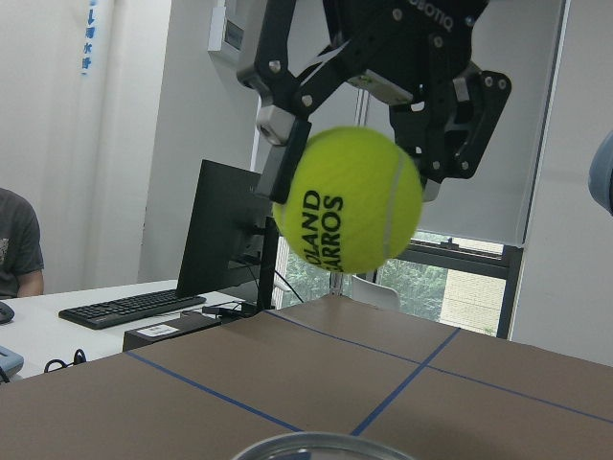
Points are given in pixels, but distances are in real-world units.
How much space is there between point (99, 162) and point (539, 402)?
226.0 centimetres

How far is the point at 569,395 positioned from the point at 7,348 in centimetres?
110.8

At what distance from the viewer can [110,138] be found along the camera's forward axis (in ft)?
7.524

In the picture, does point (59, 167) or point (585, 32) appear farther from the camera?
point (59, 167)

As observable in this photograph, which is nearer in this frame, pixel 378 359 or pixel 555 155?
pixel 378 359

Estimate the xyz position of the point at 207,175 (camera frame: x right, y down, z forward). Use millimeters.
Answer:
(-220, -125, 989)

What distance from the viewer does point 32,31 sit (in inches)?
85.47

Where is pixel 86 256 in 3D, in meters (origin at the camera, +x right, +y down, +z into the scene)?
(-1.175, 0.131, 2.376)

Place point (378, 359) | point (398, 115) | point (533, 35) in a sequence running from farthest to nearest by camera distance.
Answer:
point (533, 35), point (378, 359), point (398, 115)

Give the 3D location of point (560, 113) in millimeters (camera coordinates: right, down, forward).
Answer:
(1233, -574, 2151)

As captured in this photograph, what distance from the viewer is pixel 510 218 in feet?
7.473

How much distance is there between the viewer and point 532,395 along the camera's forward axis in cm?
80.3

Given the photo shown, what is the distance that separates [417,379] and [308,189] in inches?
27.11

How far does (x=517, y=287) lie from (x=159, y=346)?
2.025 meters

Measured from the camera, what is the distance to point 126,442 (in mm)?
490

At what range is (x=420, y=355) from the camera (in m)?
0.936

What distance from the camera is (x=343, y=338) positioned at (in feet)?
3.181

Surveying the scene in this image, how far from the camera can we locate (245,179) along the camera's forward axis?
45.43 inches

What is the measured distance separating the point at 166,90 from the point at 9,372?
1.719 metres

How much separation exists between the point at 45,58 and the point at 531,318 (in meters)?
2.750

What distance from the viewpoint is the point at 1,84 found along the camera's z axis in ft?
6.976

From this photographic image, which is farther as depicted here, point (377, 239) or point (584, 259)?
point (584, 259)

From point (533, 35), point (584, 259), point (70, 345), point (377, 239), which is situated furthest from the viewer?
point (533, 35)
